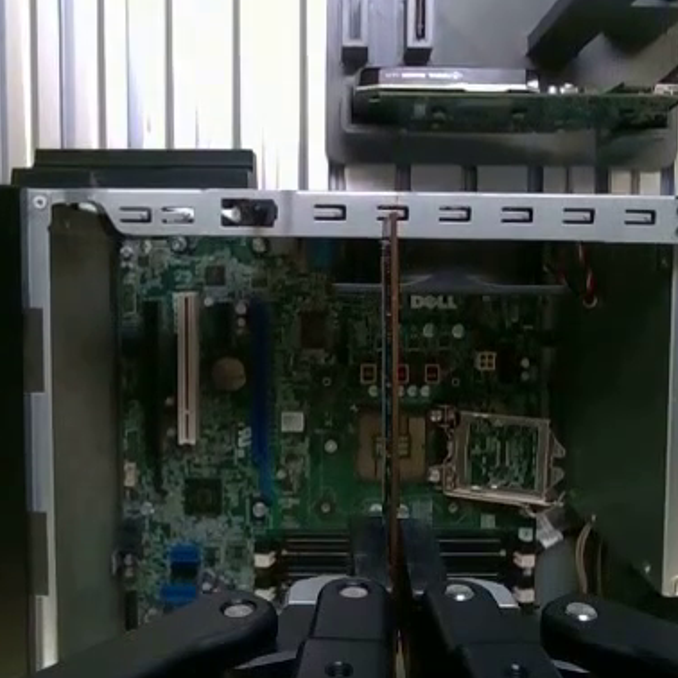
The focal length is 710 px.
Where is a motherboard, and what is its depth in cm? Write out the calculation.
Location: (250, 386)
Endpoints: (121, 431), (549, 431)
Size in the image = 549 - 121 = 428 px
Actual size ≈ 24.3 cm
Depth = focal length · actual size / size in the image = 710 · 24.3 / 428 = 40.3 cm
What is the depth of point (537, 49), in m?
0.40
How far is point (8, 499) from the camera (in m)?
0.26
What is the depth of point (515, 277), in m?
0.27
